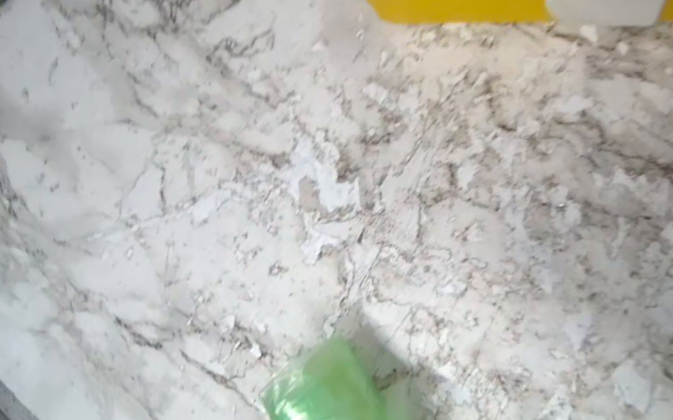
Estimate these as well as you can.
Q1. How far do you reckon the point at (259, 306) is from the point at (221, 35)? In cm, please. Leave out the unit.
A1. 12.5

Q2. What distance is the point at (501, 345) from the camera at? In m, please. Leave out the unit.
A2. 0.204

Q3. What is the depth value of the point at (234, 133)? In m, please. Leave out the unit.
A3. 0.265

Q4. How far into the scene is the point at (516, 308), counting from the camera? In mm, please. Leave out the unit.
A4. 203

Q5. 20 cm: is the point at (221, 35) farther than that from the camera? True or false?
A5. True.

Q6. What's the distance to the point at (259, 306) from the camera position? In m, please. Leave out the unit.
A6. 0.248

